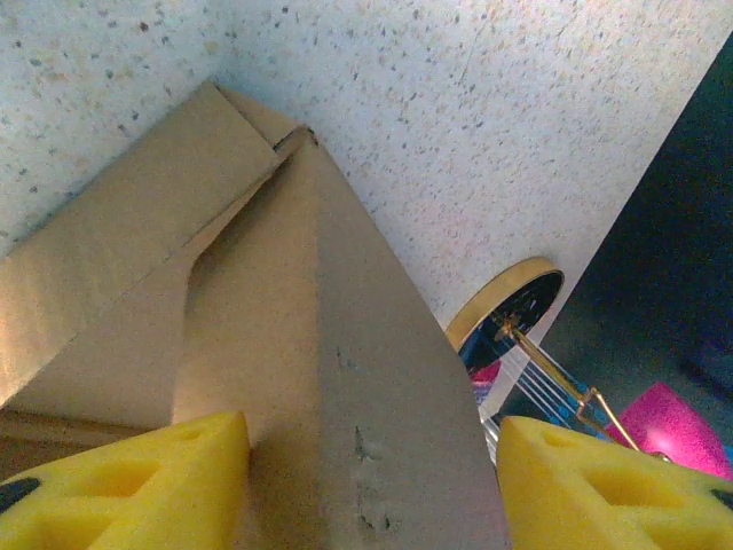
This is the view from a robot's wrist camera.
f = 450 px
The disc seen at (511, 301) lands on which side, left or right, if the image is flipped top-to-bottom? Right.
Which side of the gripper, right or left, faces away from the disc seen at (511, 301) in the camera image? Left.
